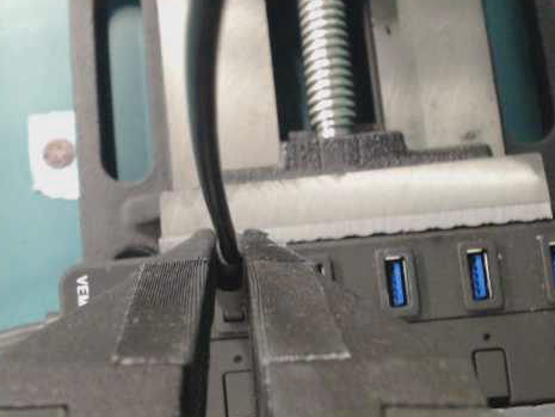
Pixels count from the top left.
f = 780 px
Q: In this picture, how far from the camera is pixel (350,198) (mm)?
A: It's about 201 millimeters away.
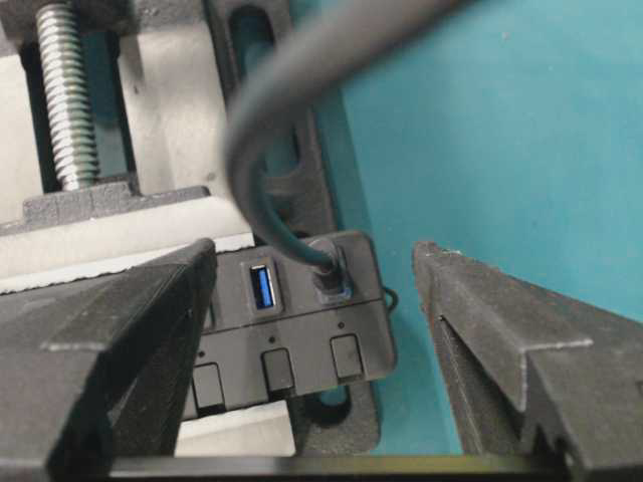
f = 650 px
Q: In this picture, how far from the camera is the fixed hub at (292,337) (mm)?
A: It's about 189 millimeters away.
